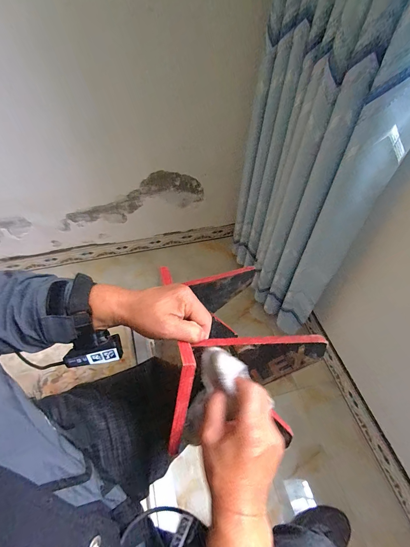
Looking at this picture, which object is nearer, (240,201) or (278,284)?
(278,284)

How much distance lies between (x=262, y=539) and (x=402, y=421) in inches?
33.81

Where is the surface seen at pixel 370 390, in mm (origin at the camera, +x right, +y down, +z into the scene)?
(566, 402, 935)

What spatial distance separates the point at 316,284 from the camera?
0.834m

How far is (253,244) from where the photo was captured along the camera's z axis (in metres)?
1.087

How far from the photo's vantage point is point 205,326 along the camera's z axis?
1.186 feet

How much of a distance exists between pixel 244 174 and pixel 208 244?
0.427 metres

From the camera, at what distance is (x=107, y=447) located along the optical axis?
1.308 ft

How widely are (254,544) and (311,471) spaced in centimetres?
72.6

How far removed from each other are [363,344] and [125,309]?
35.05 inches

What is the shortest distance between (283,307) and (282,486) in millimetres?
542

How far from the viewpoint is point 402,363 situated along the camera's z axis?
34.55 inches

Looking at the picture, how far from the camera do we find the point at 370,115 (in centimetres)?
46.9

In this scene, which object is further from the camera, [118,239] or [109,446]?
[118,239]

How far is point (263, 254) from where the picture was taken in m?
1.002

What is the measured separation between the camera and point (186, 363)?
0.997 ft

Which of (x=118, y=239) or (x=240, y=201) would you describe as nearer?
(x=240, y=201)

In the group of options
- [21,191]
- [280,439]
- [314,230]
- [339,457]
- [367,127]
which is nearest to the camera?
[280,439]

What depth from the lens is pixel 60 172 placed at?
2.971 ft

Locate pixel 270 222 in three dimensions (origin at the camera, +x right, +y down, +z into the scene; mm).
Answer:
(220, -170, 909)

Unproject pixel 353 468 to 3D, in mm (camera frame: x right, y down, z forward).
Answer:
(449, 591, 825)

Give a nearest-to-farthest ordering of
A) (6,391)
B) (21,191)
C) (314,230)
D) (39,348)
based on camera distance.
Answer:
(6,391), (39,348), (314,230), (21,191)

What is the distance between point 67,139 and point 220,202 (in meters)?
0.633
